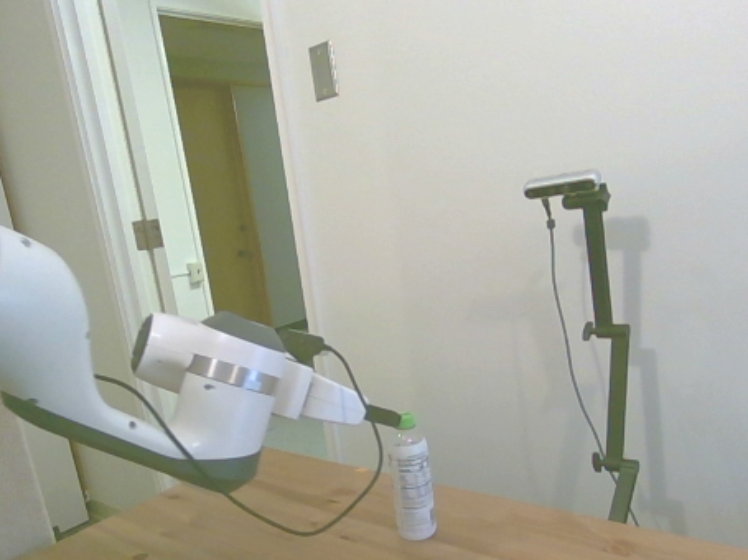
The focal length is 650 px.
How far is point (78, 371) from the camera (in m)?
0.52
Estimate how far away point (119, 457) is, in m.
0.58
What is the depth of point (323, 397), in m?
0.74
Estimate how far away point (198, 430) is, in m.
0.62
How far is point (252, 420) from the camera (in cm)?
64.3
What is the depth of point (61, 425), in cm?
52.9
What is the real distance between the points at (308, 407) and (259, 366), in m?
0.12
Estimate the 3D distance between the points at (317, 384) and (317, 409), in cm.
2.8
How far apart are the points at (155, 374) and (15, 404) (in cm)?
18.8
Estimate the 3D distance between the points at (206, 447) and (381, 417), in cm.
28.1
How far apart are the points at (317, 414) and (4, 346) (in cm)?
34.4
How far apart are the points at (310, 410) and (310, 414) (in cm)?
0.4
